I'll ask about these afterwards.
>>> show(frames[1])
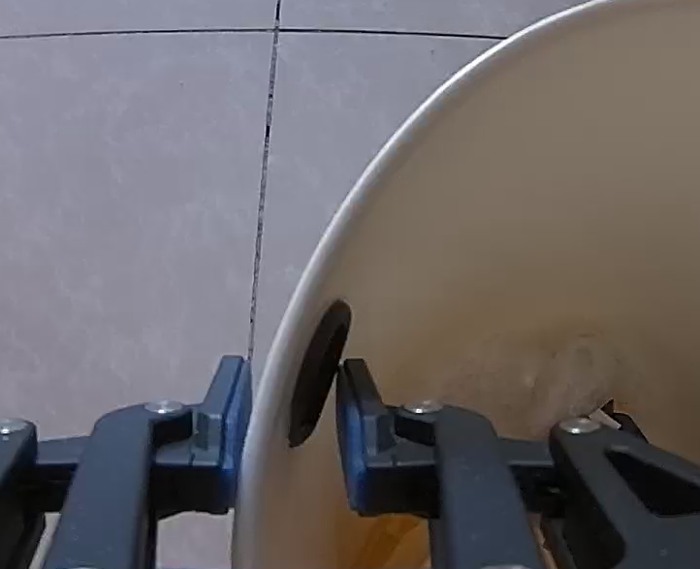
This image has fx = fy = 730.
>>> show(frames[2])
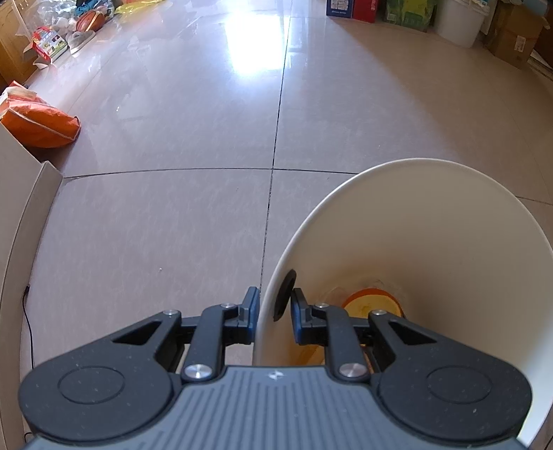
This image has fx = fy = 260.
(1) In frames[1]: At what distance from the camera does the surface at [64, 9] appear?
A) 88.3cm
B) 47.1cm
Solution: B)
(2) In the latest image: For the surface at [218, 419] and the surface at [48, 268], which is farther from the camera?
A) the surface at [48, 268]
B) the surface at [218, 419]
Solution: A)
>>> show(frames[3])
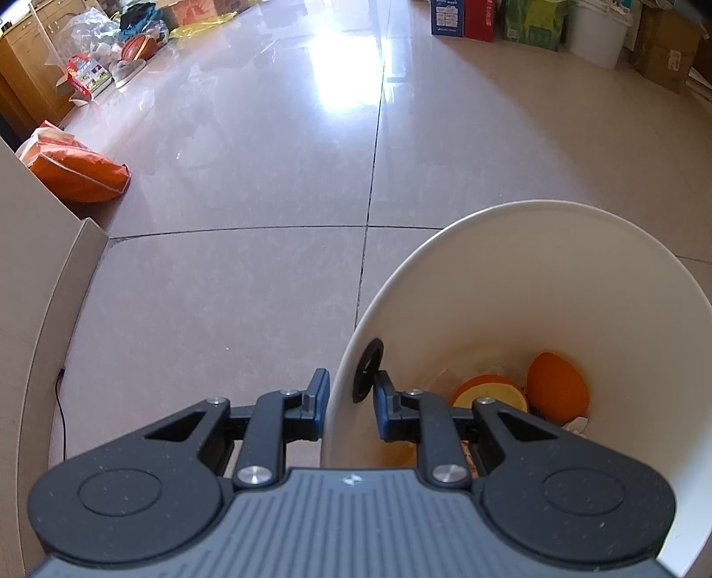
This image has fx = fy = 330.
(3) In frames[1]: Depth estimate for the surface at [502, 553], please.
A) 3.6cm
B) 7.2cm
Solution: B)
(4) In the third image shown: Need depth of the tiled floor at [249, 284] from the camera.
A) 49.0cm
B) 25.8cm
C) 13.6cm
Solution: A)
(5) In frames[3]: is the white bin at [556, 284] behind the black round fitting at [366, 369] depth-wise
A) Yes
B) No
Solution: A)
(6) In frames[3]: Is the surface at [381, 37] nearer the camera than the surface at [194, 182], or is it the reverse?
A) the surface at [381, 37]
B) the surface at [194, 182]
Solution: B)
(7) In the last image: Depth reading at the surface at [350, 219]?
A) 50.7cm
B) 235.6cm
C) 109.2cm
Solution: A)
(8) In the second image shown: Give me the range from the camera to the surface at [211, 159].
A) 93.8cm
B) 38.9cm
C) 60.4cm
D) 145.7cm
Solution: B)
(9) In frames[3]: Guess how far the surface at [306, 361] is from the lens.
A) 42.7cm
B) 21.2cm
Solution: A)
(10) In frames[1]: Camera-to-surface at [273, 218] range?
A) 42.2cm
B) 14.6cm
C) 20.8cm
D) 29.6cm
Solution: A)
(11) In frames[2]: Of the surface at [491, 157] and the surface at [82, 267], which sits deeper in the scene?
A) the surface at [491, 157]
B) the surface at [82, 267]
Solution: A)
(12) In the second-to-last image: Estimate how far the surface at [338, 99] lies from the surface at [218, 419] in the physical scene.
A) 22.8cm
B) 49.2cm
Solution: B)
